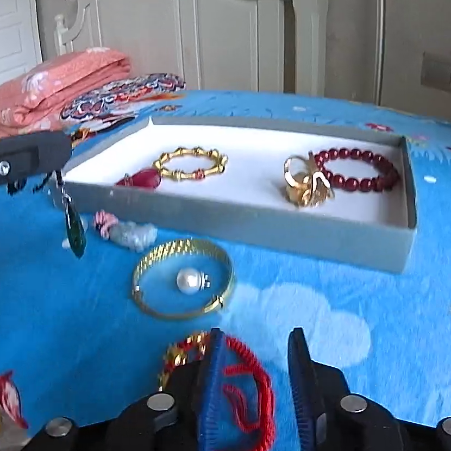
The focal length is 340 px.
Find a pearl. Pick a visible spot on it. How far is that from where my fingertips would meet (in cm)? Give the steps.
Where the fingertips would meet: at (258, 350), depth ≈ 12.9 cm
Pearl: at (191, 280), depth ≈ 17.8 cm
Ahead = object depth − fingertip depth = 17.8 − 12.9 = 4.9 cm
Right of the fingertips ≈ -3.6 cm
Down from the fingertips ≈ -2.5 cm
Total distance = √(ahead² + right² + down²) = √(4.9² + (-3.6)² + (-2.5)²) = 6.6 cm
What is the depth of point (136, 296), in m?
0.179
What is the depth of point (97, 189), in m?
0.228
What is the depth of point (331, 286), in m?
0.184
